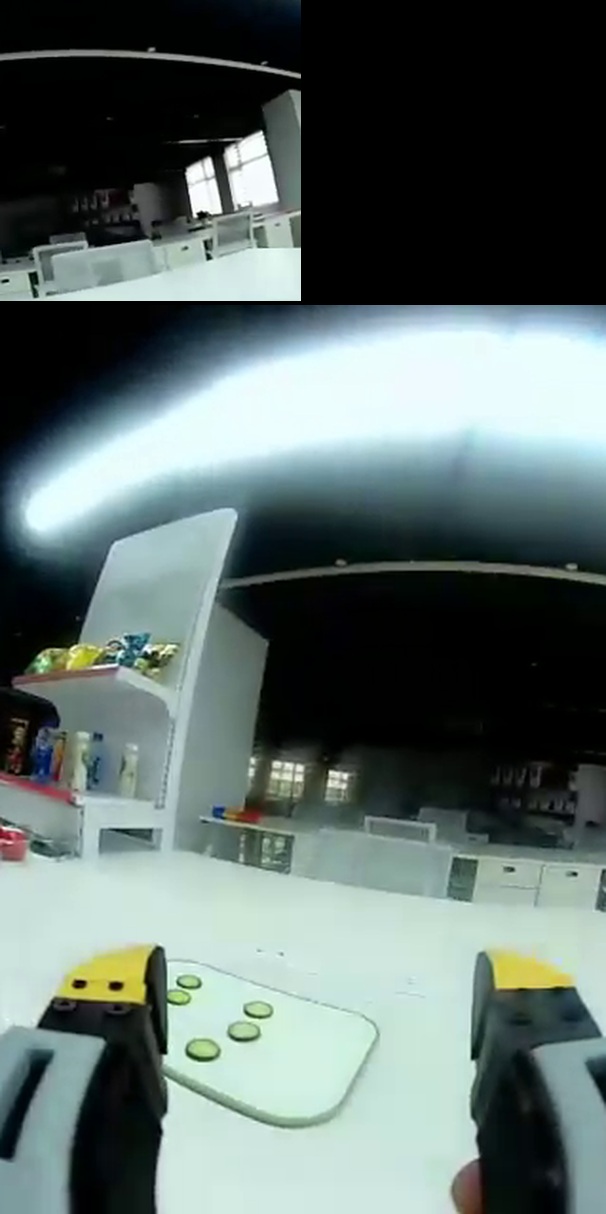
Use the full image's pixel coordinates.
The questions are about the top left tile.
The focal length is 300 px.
If I'm looking through this camera, how far away is the point at (230, 169)? (Unit: centimetres) -> 547 cm
As seen in the photo, which lies farther from the camera: the point at (288, 13) or the point at (99, 199)? -> the point at (99, 199)
How far does the point at (288, 13) sit from the point at (144, 194)? (Unit: centimetres) -> 326 cm
The point at (141, 214) vs the point at (187, 290): is the first one nearer the camera? (Y/N) -> N
Of the two, the point at (144, 194) and the point at (121, 277), which is closest to the camera? -> the point at (121, 277)
